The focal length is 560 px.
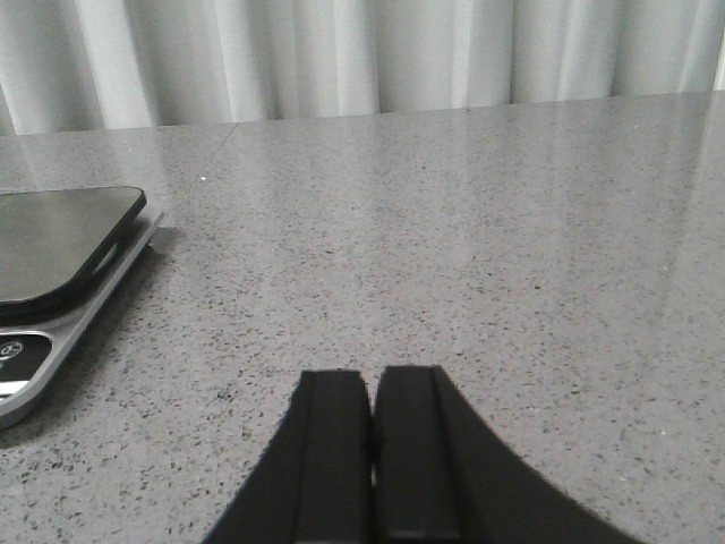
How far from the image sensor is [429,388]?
0.097m

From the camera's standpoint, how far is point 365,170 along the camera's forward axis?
0.497 meters

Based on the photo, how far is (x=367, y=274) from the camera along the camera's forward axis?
0.328 meters

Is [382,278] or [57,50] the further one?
[57,50]

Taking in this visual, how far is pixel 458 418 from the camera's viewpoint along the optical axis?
85mm

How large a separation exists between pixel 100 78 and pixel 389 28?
13.71 inches

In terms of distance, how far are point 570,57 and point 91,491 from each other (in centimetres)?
66.1

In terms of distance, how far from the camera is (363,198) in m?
0.436

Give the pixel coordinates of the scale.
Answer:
(57, 261)

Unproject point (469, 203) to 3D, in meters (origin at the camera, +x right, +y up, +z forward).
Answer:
(0.082, 0.041, 0.414)

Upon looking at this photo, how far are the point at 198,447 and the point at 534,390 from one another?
0.450 feet

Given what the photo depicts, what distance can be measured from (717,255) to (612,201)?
91 millimetres

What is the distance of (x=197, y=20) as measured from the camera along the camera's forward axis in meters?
0.651

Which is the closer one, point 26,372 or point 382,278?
point 26,372

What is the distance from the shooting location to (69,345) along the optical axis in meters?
0.249

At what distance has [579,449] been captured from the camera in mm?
206

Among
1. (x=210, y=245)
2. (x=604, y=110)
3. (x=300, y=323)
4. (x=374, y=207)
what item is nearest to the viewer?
(x=300, y=323)

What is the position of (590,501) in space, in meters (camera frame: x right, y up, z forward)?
(0.077, -0.081, 0.187)
